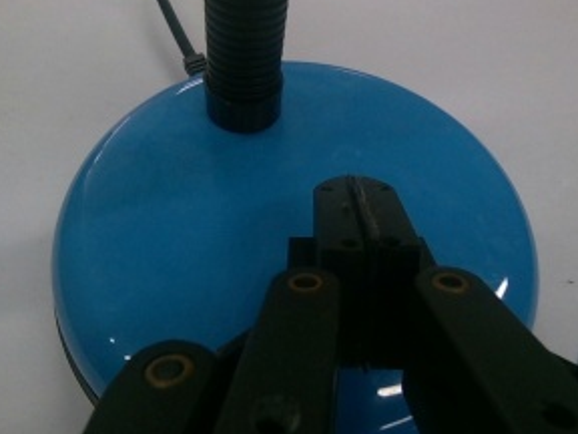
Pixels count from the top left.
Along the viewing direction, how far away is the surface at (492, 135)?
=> The surface at (492, 135) sits about 179 mm away.
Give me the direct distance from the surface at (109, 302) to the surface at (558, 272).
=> Around 137 mm.
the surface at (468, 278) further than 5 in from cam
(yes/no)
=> no
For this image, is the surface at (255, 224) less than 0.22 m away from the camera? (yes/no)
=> yes
